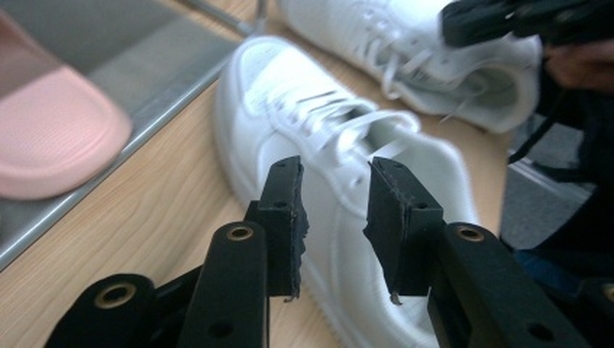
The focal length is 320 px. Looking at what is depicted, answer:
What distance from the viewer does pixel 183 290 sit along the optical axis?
0.067 m

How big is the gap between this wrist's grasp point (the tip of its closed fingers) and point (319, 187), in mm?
48

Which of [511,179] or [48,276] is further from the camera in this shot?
[511,179]

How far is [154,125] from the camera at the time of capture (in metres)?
0.244

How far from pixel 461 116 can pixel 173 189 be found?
29.1cm

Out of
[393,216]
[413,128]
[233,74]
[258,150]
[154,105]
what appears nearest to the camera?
[393,216]

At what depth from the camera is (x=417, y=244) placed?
7.7cm

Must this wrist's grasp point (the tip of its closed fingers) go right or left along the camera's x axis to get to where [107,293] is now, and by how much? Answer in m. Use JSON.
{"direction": "left", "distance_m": 0.047}

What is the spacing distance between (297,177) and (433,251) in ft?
0.141

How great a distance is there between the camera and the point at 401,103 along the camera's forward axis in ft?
1.080

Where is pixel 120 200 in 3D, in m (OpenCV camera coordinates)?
(-0.128, 0.018, 0.214)

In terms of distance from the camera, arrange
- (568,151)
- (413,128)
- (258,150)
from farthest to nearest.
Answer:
(568,151), (258,150), (413,128)

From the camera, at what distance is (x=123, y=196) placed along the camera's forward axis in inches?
8.52

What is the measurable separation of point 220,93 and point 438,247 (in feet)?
0.670

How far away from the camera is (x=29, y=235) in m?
0.186

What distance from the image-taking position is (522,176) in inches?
46.05

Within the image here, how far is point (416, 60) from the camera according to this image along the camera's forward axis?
0.274 m

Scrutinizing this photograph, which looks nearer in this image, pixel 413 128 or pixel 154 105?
pixel 413 128

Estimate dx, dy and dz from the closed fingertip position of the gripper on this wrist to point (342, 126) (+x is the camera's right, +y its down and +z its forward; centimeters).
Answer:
(1.0, -3.3, 5.9)

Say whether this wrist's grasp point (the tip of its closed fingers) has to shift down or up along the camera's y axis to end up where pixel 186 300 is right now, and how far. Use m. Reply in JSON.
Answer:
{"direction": "down", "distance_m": 0.020}

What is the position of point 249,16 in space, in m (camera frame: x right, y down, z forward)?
(-0.064, -0.176, 0.350)

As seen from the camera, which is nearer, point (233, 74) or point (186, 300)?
point (186, 300)

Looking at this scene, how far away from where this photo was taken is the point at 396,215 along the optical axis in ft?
0.268

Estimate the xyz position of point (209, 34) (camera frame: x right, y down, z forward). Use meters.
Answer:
(-0.098, -0.141, 0.315)

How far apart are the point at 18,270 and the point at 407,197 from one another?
0.223 m

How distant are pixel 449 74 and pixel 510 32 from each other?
59 mm

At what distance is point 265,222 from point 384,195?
3.5 centimetres
